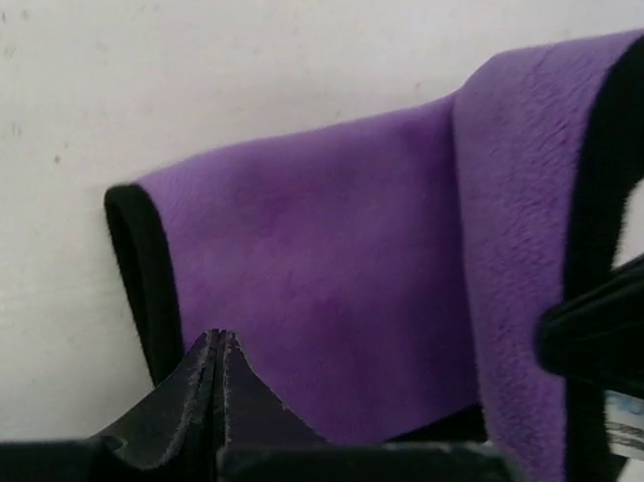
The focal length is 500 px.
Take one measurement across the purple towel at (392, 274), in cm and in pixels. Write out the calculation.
Actual size ~ 14.1 cm
Endpoints: (116, 248), (583, 293)
Size in the image = sqrt((583 - 116)**2 + (293 - 248)**2) = 469 px
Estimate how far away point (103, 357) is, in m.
0.180
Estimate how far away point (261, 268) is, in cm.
18.4
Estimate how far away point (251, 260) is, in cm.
18.3
